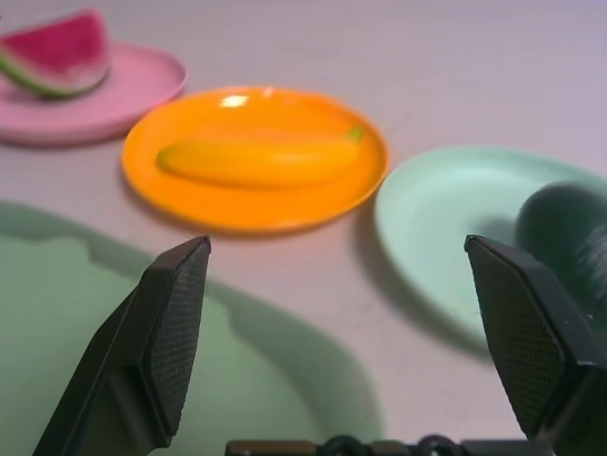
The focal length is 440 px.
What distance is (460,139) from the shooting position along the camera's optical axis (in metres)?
0.365

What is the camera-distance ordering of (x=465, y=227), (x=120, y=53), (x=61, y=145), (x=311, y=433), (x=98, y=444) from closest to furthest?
1. (x=98, y=444)
2. (x=311, y=433)
3. (x=465, y=227)
4. (x=61, y=145)
5. (x=120, y=53)

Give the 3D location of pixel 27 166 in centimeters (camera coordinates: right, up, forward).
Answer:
(-20.6, 4.6, 32.2)

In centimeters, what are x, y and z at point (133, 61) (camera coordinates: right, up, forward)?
(-17.5, 17.2, 44.8)

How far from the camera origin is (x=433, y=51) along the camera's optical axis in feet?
1.675

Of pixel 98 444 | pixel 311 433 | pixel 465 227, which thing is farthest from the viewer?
pixel 465 227

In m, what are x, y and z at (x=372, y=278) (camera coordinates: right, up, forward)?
(0.040, -0.029, 0.251)

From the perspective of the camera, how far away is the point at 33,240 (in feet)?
0.861

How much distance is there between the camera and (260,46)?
0.507 meters

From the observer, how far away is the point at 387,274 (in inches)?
9.99

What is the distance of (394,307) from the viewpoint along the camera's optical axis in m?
0.235

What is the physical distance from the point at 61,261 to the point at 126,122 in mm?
147

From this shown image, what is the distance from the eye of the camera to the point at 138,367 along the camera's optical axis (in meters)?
0.078

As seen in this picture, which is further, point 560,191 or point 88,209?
point 88,209

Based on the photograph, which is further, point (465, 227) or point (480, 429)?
point (465, 227)

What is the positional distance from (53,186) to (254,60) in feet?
0.850

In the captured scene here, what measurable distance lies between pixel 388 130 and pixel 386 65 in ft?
0.472

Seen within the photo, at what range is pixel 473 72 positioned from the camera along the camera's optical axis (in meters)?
0.474

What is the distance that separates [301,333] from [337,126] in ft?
0.667

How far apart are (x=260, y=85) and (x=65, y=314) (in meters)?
0.293

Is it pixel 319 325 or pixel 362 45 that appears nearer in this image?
pixel 319 325

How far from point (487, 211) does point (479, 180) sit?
0.032 meters

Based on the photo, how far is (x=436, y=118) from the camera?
393 mm
